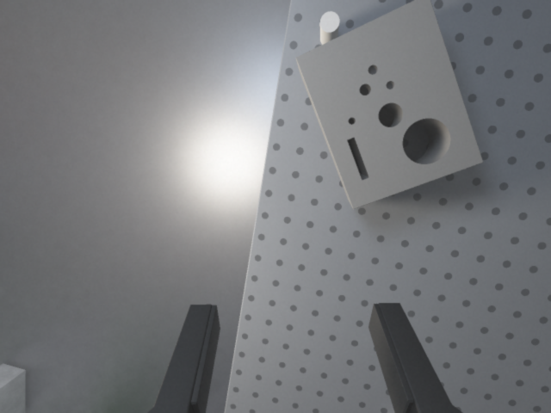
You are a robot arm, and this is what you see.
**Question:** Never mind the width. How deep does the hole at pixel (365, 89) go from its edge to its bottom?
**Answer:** 1.8 cm

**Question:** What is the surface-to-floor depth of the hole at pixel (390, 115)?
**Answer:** 4.9 cm

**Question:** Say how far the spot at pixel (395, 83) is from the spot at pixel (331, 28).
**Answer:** 10.4 cm

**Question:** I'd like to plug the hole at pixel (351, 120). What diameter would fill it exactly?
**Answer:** 0.9 cm

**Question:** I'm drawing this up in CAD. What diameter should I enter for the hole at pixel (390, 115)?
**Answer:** 2.8 cm

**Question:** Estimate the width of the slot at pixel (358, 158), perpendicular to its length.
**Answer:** 0.9 cm

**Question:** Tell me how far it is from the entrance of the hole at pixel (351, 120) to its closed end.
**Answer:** 1.5 cm

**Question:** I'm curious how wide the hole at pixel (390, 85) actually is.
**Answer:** 0.9 cm

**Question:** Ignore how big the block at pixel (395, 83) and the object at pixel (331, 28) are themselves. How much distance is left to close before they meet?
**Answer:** 1.5 cm

